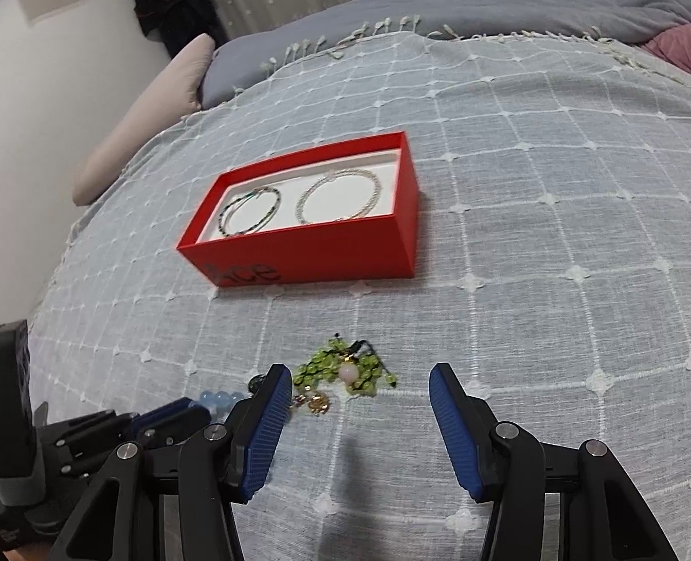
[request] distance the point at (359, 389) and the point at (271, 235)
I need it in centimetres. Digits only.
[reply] 10.7
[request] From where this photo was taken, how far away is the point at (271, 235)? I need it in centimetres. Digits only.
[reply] 19.5
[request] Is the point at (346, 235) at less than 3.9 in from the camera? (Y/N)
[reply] N
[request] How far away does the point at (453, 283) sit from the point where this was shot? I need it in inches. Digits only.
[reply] 7.6
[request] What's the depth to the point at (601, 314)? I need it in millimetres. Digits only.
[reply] 140
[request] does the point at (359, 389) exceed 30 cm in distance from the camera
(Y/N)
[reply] N
